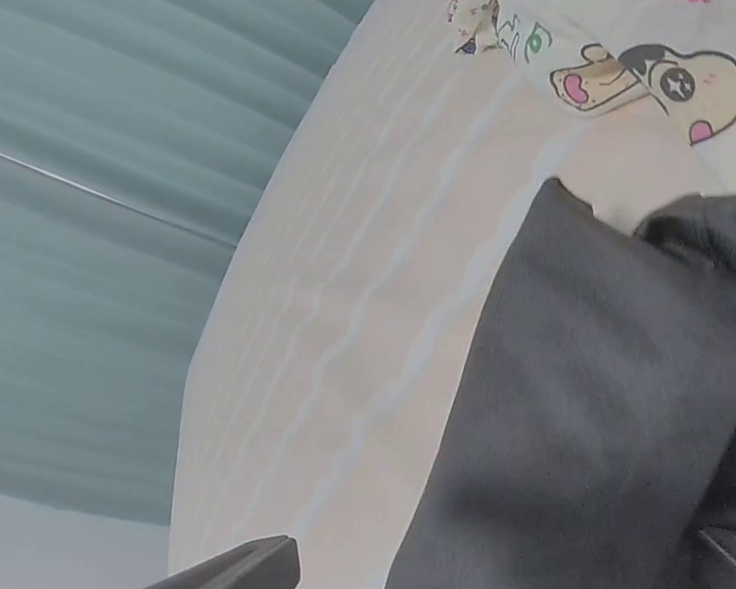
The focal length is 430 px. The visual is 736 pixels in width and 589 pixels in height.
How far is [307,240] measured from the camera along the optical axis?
18.64 inches

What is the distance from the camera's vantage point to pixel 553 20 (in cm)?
13.6

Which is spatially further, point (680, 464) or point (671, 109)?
point (671, 109)

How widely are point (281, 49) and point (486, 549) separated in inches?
55.36

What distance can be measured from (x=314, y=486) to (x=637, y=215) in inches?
9.35

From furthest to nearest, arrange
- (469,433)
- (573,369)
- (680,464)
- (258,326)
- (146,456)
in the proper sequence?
1. (146,456)
2. (258,326)
3. (469,433)
4. (573,369)
5. (680,464)

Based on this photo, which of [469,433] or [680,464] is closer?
[680,464]

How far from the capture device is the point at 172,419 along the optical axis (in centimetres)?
185.5

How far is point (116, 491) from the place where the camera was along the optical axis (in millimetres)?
1990

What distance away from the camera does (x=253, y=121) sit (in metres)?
1.321

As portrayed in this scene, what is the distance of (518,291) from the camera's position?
4.20 inches

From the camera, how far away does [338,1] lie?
118.0 cm

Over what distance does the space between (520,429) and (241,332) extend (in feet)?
1.919

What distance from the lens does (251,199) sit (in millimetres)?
1444

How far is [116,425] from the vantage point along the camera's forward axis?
180.0cm

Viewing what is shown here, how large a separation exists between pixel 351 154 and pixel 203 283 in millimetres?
1247

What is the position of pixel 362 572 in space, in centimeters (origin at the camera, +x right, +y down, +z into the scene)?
(-0.8, 13.2, 18.7)

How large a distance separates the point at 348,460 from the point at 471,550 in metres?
0.140

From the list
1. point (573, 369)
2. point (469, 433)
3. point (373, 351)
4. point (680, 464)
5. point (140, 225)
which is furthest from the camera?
point (140, 225)

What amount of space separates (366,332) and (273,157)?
1.255 m

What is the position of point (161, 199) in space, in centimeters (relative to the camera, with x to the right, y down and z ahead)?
(-66.9, -30.3, 137.6)

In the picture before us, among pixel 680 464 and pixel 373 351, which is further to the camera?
pixel 373 351

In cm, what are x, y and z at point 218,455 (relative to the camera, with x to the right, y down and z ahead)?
(-20.2, 20.4, 54.9)
